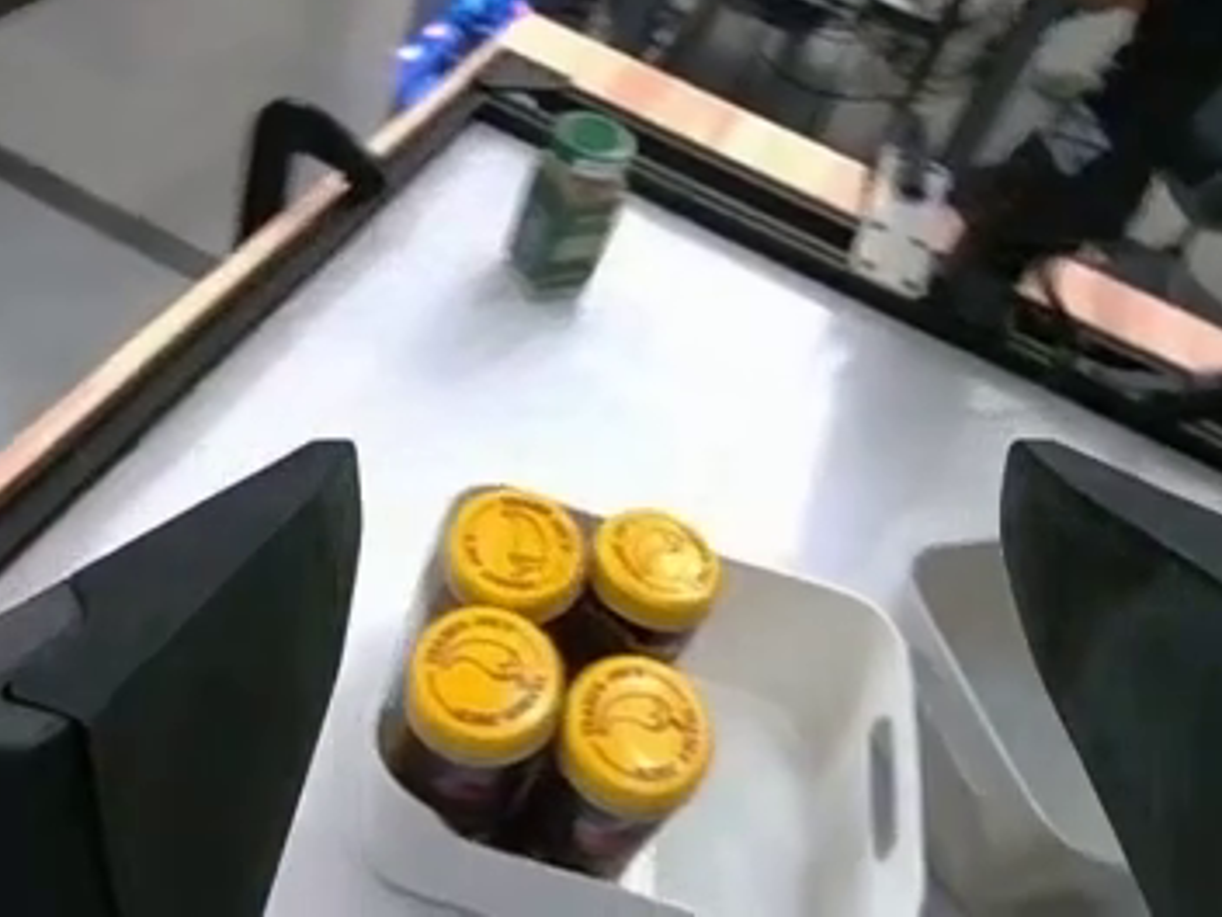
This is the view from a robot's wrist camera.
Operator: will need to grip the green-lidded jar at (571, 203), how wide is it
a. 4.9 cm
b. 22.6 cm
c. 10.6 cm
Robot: a
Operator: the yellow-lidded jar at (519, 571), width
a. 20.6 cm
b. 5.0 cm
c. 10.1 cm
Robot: b
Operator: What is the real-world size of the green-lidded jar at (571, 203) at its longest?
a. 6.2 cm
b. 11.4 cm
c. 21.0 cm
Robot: b
